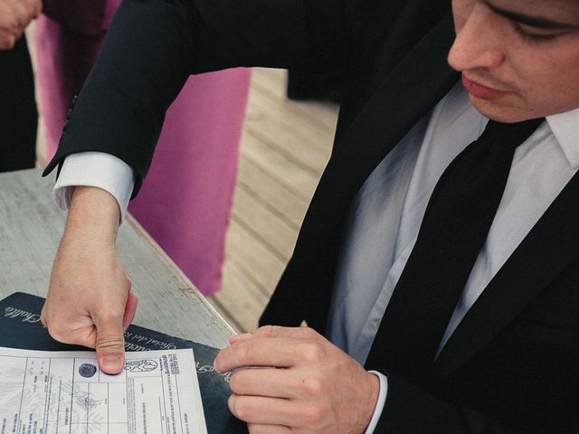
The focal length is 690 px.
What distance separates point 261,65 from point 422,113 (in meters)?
0.30

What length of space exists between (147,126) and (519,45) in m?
0.48

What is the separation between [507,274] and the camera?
2.49 ft

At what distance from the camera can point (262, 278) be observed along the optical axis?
2.38 metres

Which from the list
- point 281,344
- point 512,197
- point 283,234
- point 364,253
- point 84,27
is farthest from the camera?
point 283,234

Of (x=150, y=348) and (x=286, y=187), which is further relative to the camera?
(x=286, y=187)

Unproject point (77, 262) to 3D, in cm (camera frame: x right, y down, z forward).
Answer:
(-23, 5, 75)

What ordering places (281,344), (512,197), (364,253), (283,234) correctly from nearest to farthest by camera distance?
(281,344) → (512,197) → (364,253) → (283,234)

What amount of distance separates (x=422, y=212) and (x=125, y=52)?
1.49ft

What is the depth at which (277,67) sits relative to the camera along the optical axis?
110 cm

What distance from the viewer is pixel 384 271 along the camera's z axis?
968mm

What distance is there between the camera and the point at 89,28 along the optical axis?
63.1 inches

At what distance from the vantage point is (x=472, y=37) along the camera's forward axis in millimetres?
676

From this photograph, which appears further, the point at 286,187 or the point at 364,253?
the point at 286,187

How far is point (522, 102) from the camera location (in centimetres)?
72

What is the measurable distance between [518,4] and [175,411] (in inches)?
19.8

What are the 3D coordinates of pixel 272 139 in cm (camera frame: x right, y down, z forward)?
(-8, -39, 350)

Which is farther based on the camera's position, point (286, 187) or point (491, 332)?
point (286, 187)

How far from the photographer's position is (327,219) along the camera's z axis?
3.15ft

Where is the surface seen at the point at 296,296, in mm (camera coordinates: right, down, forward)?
(10, 120, 1043)

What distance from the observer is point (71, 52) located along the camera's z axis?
1711mm

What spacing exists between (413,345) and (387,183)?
0.24 metres

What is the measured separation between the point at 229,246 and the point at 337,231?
1.60 m
